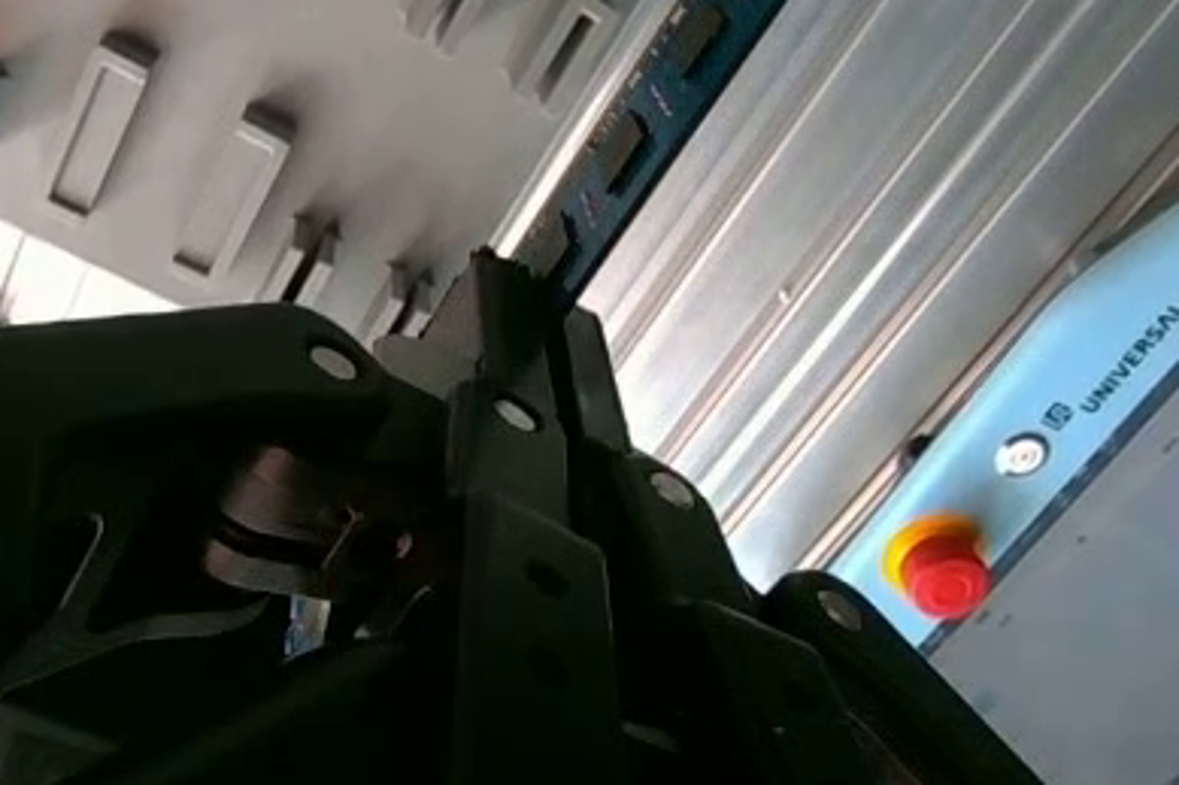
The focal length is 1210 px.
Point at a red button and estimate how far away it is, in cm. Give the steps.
Position in the image: (947, 580)
Opposite edges: (901, 577), (989, 577)
Span in pixels = 989 - 901 = 88 px
Physical span ~ 3.0 cm
Distance from the camera = focal length * physical span / span in pixels = 1210 * 3.0 / 88 = 41.2 cm
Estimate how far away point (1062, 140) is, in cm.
39.0
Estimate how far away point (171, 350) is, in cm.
11.0
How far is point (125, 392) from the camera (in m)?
0.102
